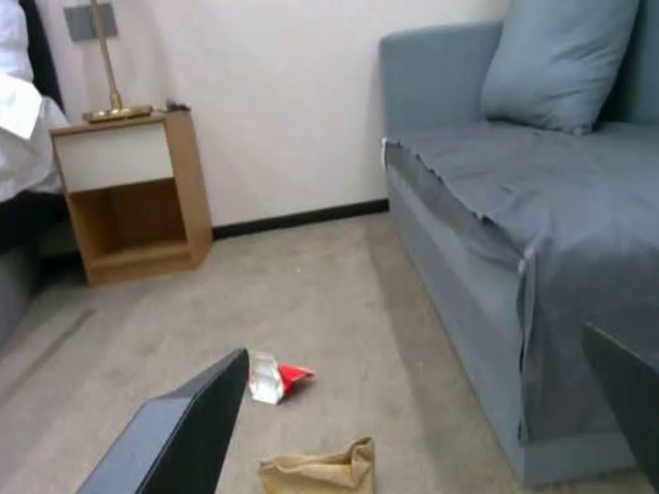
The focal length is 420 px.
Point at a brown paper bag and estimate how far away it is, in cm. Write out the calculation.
Position in the image: (303, 483)
Edge pixels: (266, 491), (374, 468)
Size in the image = √((374 - 266)² + (491 - 468)²) = 110 px
True size ≈ 17.0 cm
Distance = focal length × true size / size in the image = 420 × 17.0 / 110 = 64.9 cm
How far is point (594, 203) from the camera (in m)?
0.586
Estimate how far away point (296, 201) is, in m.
1.946
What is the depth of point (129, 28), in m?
1.667
